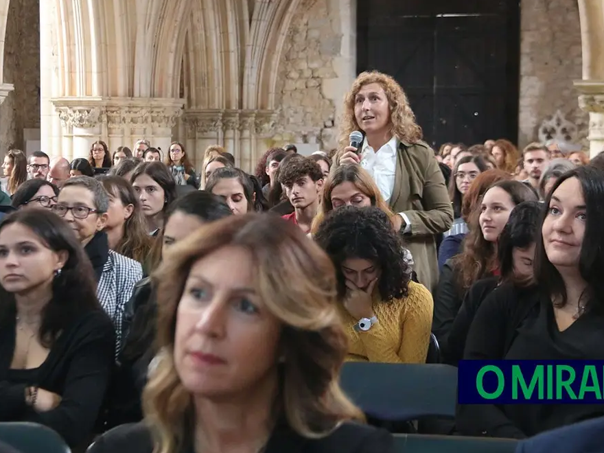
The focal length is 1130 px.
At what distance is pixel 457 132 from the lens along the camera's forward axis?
2138 cm

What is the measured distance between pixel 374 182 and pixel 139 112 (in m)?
11.6

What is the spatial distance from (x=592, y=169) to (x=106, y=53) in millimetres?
13275

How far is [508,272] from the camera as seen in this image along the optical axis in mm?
3875

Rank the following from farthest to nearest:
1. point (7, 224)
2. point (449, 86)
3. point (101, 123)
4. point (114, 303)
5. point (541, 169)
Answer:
point (449, 86) > point (101, 123) > point (541, 169) > point (114, 303) > point (7, 224)

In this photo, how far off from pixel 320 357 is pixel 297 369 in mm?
47

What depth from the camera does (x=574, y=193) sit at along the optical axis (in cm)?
325

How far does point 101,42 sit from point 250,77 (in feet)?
17.5

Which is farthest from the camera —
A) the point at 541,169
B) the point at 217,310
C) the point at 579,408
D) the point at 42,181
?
the point at 541,169

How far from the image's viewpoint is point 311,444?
2.01 m

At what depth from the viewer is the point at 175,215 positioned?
403 centimetres

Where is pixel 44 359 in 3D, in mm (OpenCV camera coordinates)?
(-798, 415, 3504)

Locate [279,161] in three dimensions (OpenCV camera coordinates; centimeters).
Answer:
(-17, -47, 823)

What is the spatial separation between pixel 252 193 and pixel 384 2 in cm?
1588

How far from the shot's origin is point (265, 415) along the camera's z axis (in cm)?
202

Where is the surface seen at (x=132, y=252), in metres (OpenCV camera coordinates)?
(-0.82, 0.13, 5.46)

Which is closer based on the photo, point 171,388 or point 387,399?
point 171,388

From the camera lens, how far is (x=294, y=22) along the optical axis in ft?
71.2

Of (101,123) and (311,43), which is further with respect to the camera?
(311,43)

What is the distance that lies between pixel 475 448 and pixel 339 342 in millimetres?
782

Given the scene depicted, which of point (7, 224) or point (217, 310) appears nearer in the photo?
point (217, 310)

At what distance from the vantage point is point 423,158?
5.32m

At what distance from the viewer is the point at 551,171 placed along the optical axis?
20.2ft
